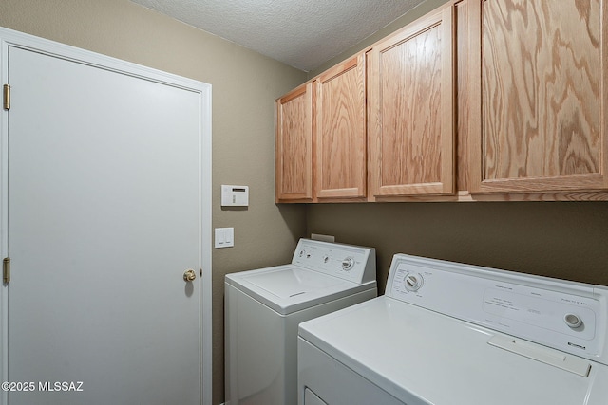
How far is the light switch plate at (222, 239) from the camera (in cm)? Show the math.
Edge pixels: (224, 227), (224, 247)
Actual size ≈ 13.7 cm
Size in the image = 247 - 227 = 20 px
Focal length ≈ 270 px
Depth = focal length * actual size / size in the image = 270 * 13.7 / 20 = 184.9 cm
